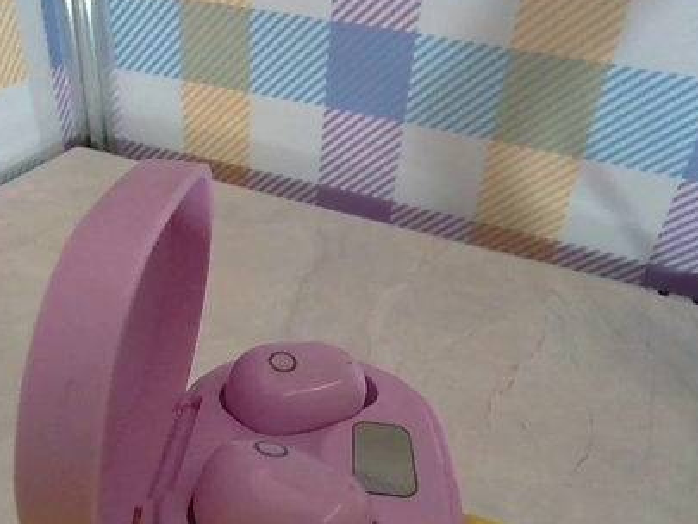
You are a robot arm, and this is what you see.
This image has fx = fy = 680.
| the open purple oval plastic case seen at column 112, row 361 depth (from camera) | 5.6 cm |
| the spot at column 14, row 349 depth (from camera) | 46.6 cm |
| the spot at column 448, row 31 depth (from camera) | 65.5 cm |
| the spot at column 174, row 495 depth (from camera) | 7.7 cm |
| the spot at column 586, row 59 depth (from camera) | 62.5 cm |
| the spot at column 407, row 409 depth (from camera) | 10.2 cm |
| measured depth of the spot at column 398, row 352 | 50.5 cm |
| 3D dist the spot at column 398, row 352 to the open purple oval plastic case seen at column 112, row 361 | 45.7 cm |
